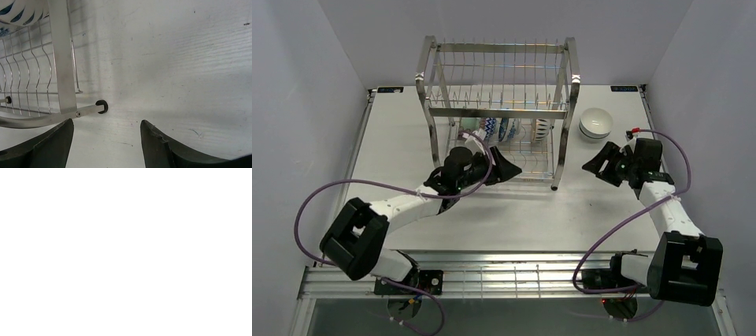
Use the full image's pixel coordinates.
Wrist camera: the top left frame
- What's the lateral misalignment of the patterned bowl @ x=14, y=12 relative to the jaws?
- 122 millimetres left
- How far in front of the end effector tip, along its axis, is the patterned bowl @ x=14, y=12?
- about 147 millimetres
